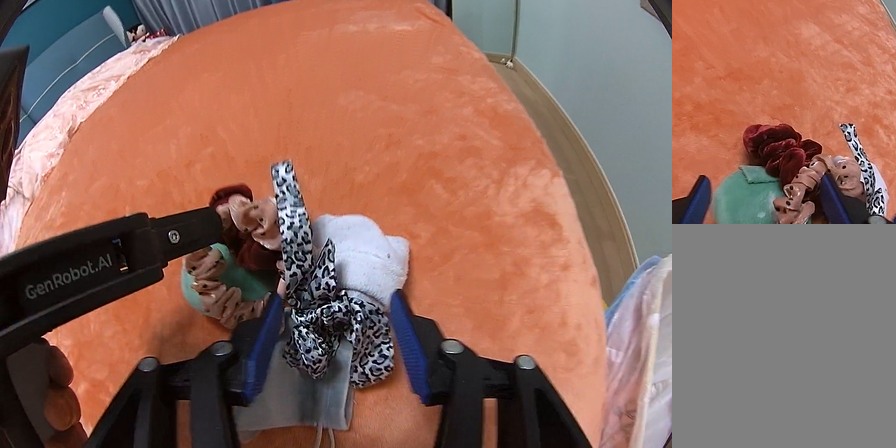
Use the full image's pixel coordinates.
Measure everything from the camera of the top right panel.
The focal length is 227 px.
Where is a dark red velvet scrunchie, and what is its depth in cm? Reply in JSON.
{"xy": [776, 146], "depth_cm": 14.7}
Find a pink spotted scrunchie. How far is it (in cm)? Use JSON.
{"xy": [795, 210], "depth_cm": 12.0}
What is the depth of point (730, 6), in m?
0.273
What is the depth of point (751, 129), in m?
0.162
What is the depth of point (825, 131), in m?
0.221
